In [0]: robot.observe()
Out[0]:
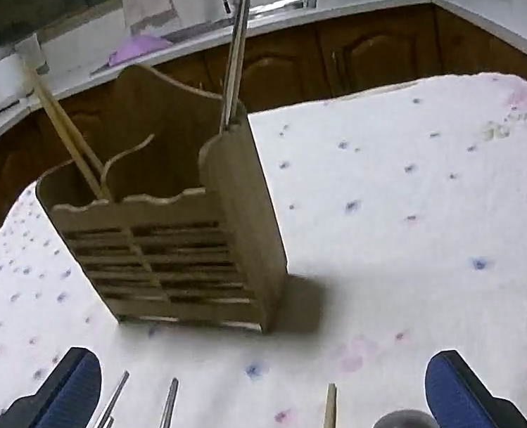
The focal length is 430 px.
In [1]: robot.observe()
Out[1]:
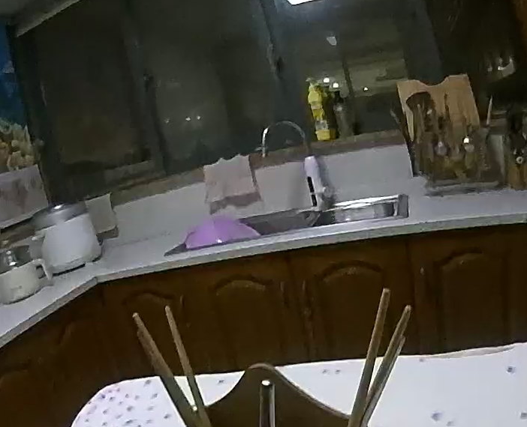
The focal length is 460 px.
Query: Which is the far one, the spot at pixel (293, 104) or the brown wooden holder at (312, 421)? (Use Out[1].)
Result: spot at pixel (293, 104)
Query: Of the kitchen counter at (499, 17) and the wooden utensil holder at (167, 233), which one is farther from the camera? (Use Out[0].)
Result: kitchen counter
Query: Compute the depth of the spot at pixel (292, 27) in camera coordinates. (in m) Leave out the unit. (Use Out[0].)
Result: 1.191
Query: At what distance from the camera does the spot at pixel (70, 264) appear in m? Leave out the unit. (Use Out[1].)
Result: 1.779
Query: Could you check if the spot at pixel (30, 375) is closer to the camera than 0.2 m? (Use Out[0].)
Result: Nope
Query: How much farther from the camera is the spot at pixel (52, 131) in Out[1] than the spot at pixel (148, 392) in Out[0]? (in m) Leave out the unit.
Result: 2.098
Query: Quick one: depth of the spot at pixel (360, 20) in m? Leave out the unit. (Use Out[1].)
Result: 1.854
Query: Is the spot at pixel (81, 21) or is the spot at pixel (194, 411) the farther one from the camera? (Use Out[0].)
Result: spot at pixel (81, 21)
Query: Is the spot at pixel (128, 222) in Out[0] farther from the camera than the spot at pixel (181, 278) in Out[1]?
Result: Nope
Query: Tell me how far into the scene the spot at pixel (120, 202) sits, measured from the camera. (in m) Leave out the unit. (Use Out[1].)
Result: 2.149
